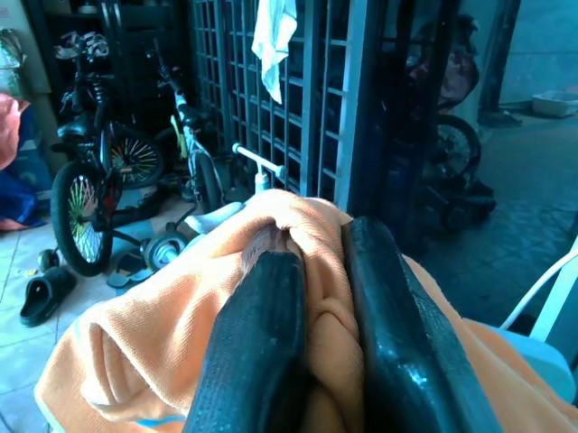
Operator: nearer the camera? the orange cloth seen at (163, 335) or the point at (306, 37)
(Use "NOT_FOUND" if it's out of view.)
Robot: orange cloth seen at (163, 335)
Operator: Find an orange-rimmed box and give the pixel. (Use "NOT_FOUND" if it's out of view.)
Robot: NOT_FOUND
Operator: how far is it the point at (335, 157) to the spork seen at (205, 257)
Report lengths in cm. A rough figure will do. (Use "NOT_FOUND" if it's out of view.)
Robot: NOT_FOUND
